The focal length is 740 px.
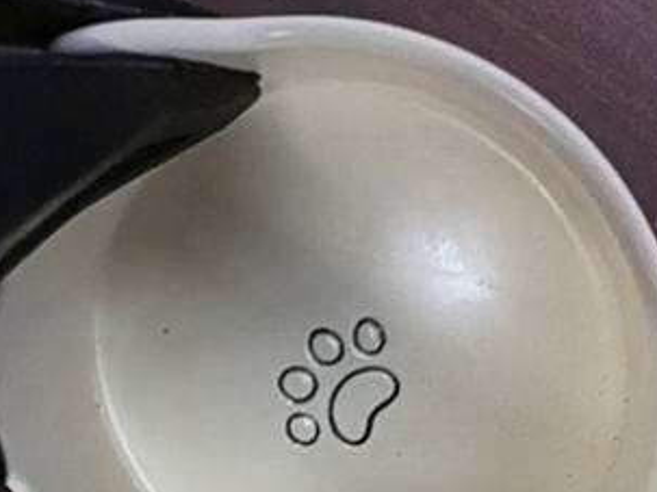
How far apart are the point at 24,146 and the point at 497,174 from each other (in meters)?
0.079

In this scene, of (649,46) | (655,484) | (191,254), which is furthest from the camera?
(649,46)

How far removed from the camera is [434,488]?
13.8cm

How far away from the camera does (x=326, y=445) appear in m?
0.145

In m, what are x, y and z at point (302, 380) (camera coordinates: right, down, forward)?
(-0.005, 0.027, 0.145)

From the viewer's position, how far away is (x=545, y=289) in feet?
0.408

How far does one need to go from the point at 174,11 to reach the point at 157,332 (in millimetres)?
72

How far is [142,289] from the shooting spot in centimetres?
15.2

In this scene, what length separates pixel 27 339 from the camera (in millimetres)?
136

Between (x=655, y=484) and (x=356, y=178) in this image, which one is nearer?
(x=655, y=484)

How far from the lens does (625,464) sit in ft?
0.367

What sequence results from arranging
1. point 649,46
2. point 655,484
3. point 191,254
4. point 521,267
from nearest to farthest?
point 655,484 → point 521,267 → point 191,254 → point 649,46

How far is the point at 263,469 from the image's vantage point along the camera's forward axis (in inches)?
5.87

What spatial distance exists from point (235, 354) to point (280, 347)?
0.034ft

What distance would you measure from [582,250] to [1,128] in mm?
91

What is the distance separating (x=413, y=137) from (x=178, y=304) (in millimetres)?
60

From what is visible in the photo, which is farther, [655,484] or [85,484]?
[85,484]

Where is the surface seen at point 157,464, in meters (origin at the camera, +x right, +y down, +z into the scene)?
(-0.038, 0.049, 0.155)

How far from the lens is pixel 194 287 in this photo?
0.490 ft

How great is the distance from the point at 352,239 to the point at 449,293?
2.1 centimetres

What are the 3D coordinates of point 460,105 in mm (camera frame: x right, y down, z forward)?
(21, -22, 115)

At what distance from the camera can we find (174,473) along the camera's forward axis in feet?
0.506

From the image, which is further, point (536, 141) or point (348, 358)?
point (348, 358)
